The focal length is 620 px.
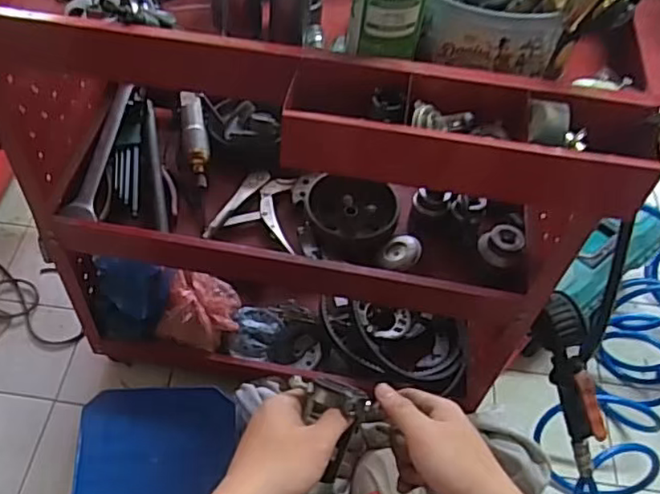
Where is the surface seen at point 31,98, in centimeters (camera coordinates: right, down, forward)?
(-38.6, -18.9, 78.2)

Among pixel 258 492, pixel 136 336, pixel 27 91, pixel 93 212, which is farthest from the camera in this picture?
pixel 136 336

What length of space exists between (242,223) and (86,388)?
0.48 meters

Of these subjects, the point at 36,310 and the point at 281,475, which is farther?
the point at 36,310

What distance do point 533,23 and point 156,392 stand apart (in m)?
0.65

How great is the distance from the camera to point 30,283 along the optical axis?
125.8 centimetres

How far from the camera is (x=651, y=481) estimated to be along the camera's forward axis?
3.425ft

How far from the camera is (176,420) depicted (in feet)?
2.75

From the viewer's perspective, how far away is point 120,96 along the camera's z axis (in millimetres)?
1011

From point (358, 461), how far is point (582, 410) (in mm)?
351

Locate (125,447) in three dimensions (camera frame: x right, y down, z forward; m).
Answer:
(-0.279, 0.274, 0.794)

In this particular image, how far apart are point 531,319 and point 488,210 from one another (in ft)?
0.67

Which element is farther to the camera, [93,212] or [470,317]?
[470,317]

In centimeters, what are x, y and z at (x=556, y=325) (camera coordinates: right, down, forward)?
(29.7, 10.9, 86.3)

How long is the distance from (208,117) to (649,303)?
96.8 cm

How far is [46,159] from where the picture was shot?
816 mm

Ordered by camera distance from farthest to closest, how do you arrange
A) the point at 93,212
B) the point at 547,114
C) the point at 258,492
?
1. the point at 93,212
2. the point at 547,114
3. the point at 258,492

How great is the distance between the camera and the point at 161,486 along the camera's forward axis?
76.3 cm

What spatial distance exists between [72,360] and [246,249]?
1.787ft

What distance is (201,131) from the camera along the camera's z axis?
0.99 metres

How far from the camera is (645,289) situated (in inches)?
53.13

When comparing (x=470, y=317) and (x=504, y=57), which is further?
(x=470, y=317)

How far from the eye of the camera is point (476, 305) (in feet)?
3.77
